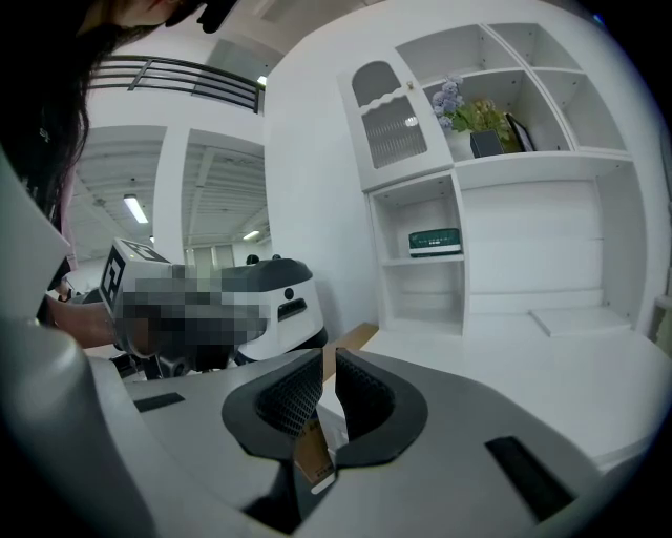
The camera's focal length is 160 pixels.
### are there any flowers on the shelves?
Yes, bluish-purple ones.

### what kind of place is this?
It's a bright indoor space with white walls, ceiling lights and an upper level with a dark railing.

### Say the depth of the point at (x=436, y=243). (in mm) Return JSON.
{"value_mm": 442}

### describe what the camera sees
A fisheye view past a gripper's black fingers shows a white desk and shelf unit with flowers and a green box on it, a white and dark grey machine, and part of a person on the left.

